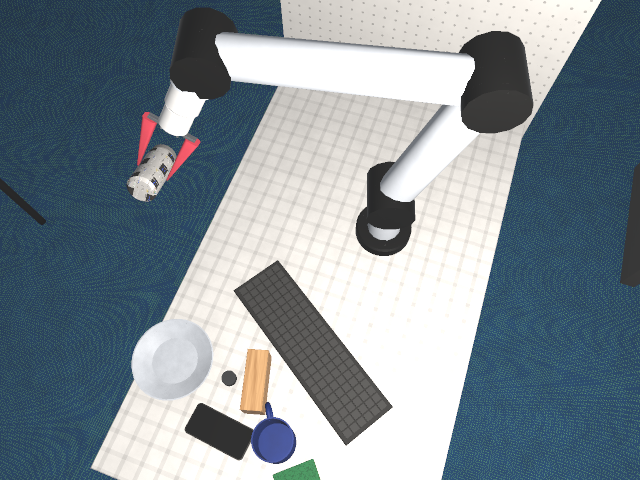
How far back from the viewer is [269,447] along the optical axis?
110.9cm

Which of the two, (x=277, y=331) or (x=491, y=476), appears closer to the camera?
(x=277, y=331)

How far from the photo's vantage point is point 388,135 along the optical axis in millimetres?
1443

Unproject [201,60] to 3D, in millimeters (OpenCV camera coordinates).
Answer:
(-195, -296, 860)

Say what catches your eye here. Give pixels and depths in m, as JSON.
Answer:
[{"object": "phone", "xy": [219, 431], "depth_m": 1.120}, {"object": "mug", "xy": [273, 439], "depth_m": 1.116}]

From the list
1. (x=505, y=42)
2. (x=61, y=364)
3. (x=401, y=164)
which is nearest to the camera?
(x=505, y=42)

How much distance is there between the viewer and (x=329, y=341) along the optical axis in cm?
119.2

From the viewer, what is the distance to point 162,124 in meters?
0.999

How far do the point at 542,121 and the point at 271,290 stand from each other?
166.8 centimetres

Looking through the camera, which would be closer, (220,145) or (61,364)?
(61,364)

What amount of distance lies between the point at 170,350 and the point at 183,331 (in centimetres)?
5.1

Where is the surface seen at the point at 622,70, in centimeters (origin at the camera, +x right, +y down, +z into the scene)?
(140.8, -78.9, 243.1)

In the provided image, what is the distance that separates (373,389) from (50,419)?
128.2 centimetres

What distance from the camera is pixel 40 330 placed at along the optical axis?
1.945 m

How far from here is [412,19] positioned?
49.98 inches

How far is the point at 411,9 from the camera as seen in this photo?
124.5 cm

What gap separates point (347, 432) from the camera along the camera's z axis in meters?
1.108

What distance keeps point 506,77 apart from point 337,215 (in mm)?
650
